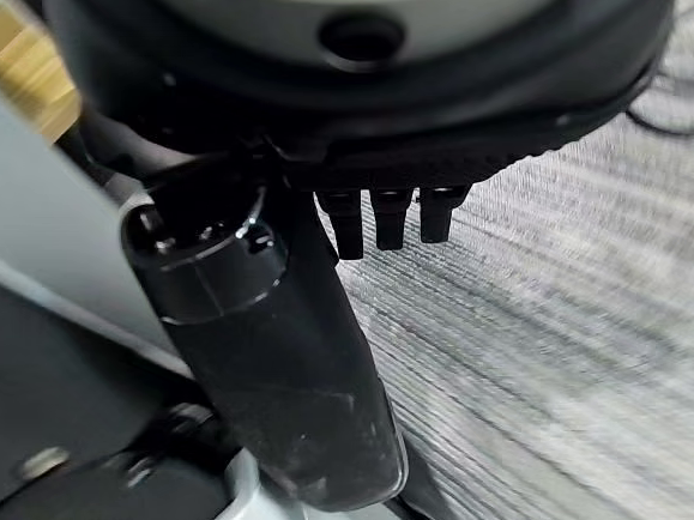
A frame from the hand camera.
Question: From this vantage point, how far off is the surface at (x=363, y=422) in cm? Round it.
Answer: around 9 centimetres

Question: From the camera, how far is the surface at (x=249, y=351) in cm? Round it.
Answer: around 8 centimetres

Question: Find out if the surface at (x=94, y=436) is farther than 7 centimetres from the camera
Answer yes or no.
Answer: yes

